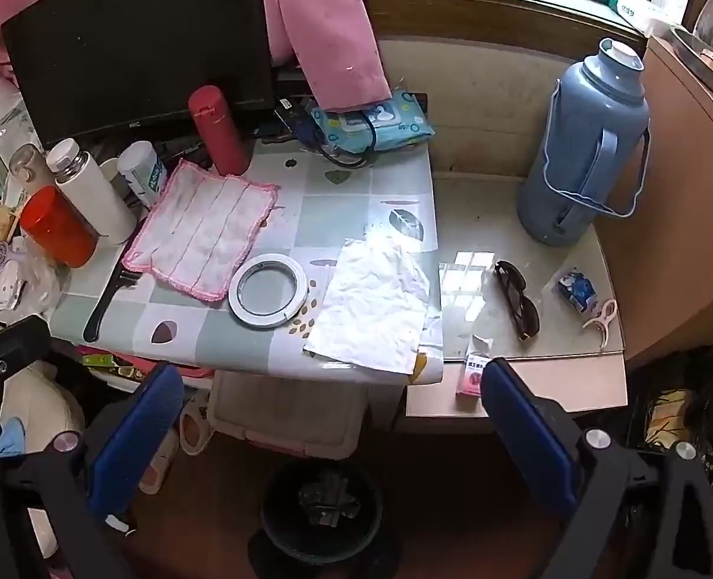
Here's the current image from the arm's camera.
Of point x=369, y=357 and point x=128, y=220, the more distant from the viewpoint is point x=128, y=220.
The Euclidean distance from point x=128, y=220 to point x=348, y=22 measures 18 inches.
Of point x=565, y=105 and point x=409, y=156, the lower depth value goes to point x=565, y=105.
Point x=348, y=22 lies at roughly 15 inches from the camera.
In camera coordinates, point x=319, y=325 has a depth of 16 inches.
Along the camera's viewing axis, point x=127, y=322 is 17 inches out.
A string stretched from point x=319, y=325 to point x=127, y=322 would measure 11 inches.
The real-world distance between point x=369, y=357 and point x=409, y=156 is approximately 13 inches.
